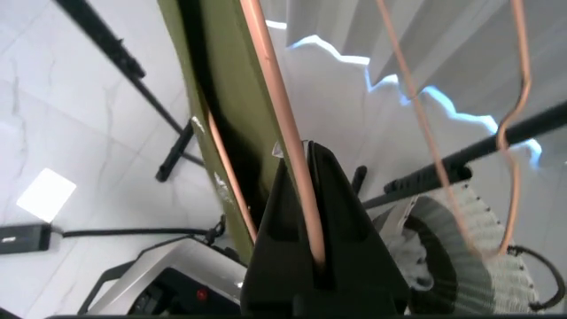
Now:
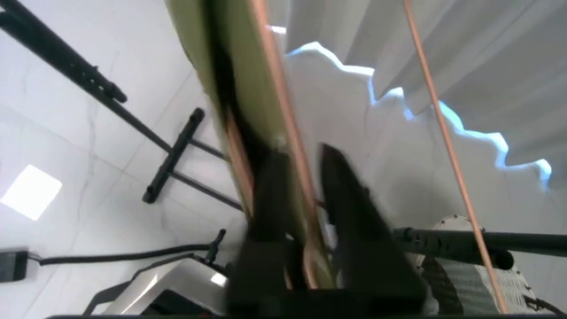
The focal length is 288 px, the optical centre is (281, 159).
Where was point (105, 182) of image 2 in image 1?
[121, 164]
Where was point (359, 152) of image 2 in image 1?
[356, 135]
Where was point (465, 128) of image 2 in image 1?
[457, 112]
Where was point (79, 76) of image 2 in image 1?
[106, 47]
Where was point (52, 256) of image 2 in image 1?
[73, 229]
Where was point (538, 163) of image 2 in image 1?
[528, 143]
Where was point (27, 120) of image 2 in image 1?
[51, 108]
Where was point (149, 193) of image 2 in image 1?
[161, 172]
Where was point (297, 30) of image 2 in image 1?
[296, 25]
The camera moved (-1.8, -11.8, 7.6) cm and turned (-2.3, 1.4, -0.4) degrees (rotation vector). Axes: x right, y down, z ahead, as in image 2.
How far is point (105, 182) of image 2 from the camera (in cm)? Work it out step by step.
In image 1: (121, 164)
Lens distortion: small
Without the rotation = (121, 164) rotated by (2.3, -1.4, 0.4) degrees = (112, 151)
Parallax in y = 151 - 182 = -31 px
Pixels from centre = 151 - 159 = -8 px
Depth = (focal length × move down - pixels from centre × move ahead) / parallax = (288 × (-11.8) - (-8) × 7.6) / (-31) = (-3398.4 - (-60.8)) / (-31) = -3337.6 / (-31) = 107.7 cm
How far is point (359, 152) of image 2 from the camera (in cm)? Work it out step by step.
In image 1: (356, 135)
Lens distortion: small
Without the rotation = (356, 135) rotated by (2.3, -1.4, 0.4) degrees = (349, 124)
Parallax in y = 124 - 152 = -28 px
Pixels from centre = 124 - 159 = -35 px
Depth = (focal length × move down - pixels from centre × move ahead) / parallax = (288 × (-11.8) - (-35) × 7.6) / (-28) = (-3398.4 - (-266)) / (-28) = -3132.4 / (-28) = 111.9 cm
